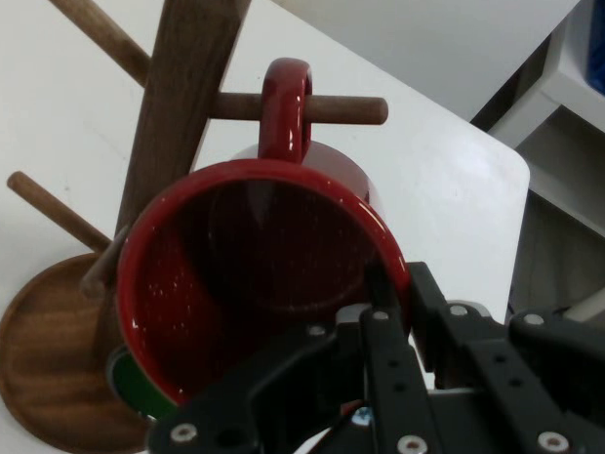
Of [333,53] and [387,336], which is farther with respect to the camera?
[333,53]

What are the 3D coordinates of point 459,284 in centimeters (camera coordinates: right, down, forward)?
(15.4, 5.7, 58.3)

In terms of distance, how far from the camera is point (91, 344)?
0.397 metres

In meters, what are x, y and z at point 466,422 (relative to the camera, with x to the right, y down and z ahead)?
(0.030, 0.036, 0.110)

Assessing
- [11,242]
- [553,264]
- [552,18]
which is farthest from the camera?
[553,264]

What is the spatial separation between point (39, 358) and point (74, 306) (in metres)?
0.041

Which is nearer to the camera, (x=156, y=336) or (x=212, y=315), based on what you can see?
(x=156, y=336)

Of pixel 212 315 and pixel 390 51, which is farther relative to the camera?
pixel 390 51

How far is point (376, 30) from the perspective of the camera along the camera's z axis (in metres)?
1.113

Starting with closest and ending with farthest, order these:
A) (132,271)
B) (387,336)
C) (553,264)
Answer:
(387,336) < (132,271) < (553,264)

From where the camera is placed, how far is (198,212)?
23.1cm

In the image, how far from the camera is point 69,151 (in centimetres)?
48.6

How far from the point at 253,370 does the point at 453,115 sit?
0.651 meters

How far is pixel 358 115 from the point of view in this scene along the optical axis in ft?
0.642

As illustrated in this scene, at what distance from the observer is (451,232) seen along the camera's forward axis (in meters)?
0.617

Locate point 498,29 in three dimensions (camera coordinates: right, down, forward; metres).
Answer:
(0.347, -0.350, 1.056)

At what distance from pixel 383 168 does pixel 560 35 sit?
2.501ft

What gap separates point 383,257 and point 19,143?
39.2cm

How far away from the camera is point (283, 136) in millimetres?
185

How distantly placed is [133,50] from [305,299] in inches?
4.77

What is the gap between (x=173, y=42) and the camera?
184mm

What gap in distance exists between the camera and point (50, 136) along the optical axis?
0.487 metres

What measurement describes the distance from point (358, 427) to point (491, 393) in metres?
0.026
